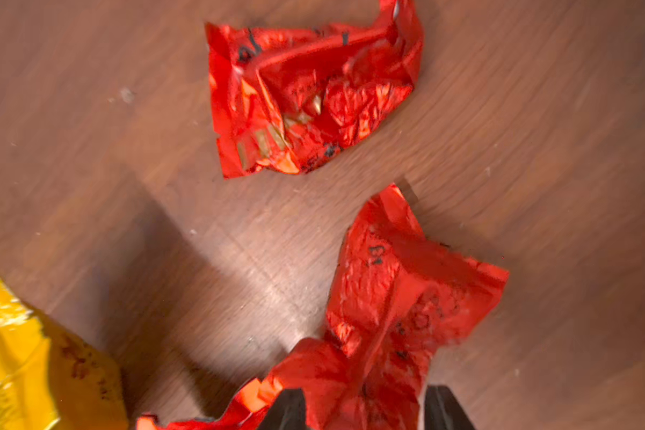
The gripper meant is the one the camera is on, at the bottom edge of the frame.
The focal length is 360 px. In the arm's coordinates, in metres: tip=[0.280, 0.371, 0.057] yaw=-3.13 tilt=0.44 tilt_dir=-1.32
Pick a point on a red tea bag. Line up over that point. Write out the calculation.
Red tea bag: at (306, 88)
Spot straight below the gripper: (382, 340)
Offset right in the picture ≈ -0.025 m
Offset up in the picture ≈ 0.086 m
Picture right, in the arm's axes = (cos(yaw), sin(yaw)) = (cos(-3.13), sin(-3.13)) = (-1.000, -0.012)
Picture up, in the arm's axes = (-sin(yaw), cos(yaw)) = (0.012, -1.000)
Move = offset right · picture right + offset up · picture up = -0.025 · (-1.000, -0.012) + 0.086 · (0.012, -1.000) = (0.026, -0.086) m
Target = tip + move = (0.280, 0.371) + (0.026, -0.086) = (0.306, 0.285) m
Distance to move = √(0.026² + (-0.086)²) = 0.090 m
Lined up already (within 0.02 m)? 0.090 ≥ 0.02, so no
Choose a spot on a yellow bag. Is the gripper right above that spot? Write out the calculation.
Yellow bag: at (20, 423)
Spot straight below the gripper: (382, 340)
Offset right in the picture ≈ -0.093 m
Offset up in the picture ≈ -0.006 m
Picture right, in the arm's axes = (cos(yaw), sin(yaw)) = (cos(-3.13), sin(-3.13)) = (-1.000, -0.012)
Picture up, in the arm's axes = (-sin(yaw), cos(yaw)) = (0.012, -1.000)
Move = offset right · picture right + offset up · picture up = -0.093 · (-1.000, -0.012) + (-0.006) · (0.012, -1.000) = (0.093, 0.007) m
Target = tip + move = (0.280, 0.371) + (0.093, 0.007) = (0.373, 0.378) m
Distance to move = √(0.093² + 0.007²) = 0.093 m
Lined up (within 0.02 m)? 0.093 ≥ 0.02, so no
